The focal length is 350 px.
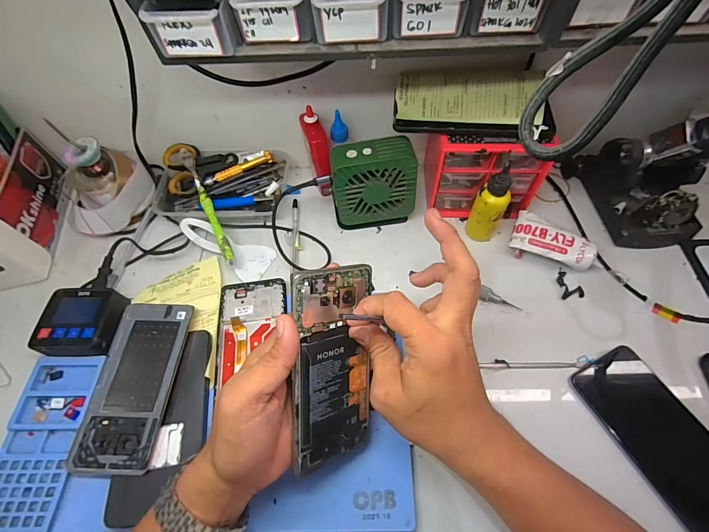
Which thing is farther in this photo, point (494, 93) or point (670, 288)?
point (670, 288)

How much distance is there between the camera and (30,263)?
1.423 ft

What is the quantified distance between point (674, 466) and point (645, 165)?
30.8 cm

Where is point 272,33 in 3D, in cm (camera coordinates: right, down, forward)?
(-6.0, -17.0, 25.6)

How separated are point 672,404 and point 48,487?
57.9cm

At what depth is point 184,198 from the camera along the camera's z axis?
0.48 m

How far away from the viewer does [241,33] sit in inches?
10.11

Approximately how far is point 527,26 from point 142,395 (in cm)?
45.6

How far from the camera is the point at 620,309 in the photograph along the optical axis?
391 millimetres

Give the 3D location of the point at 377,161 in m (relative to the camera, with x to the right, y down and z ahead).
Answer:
(0.025, -0.113, 0.377)

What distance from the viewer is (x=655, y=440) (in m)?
0.32

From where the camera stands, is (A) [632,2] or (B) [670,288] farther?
(B) [670,288]

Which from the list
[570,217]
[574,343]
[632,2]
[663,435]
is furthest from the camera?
[570,217]

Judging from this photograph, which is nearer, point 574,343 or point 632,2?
point 632,2

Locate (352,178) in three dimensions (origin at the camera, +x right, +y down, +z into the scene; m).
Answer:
(-0.002, -0.098, 0.392)

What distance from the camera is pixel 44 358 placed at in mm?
378

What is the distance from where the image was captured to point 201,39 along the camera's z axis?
24.3 cm

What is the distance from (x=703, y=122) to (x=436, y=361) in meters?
0.37

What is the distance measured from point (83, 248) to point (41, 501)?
0.28 metres

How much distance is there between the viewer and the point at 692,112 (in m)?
0.43

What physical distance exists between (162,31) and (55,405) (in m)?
0.36

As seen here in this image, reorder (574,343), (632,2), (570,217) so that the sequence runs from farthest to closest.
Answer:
(570,217), (574,343), (632,2)

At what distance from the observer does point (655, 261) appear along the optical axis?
425mm
